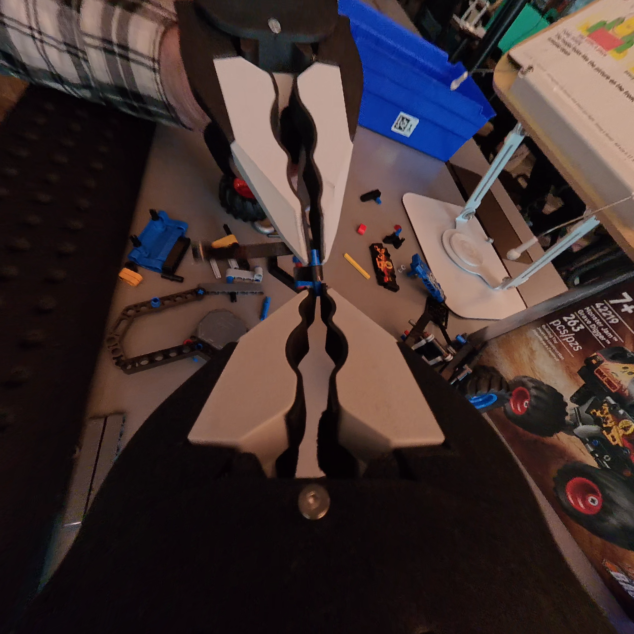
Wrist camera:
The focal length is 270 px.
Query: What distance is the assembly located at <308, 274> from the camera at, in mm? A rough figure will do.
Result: 140 millimeters
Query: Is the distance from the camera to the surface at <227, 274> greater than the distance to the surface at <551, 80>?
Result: no
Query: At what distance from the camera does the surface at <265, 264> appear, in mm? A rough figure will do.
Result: 264 millimeters
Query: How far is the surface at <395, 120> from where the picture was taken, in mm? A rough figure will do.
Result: 474 millimeters
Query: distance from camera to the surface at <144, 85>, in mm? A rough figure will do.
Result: 216 millimeters
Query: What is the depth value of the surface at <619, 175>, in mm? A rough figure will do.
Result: 215 millimeters
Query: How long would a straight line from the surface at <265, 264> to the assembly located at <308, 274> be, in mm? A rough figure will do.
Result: 136 millimeters
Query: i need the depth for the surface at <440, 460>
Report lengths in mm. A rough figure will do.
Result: 60 millimeters
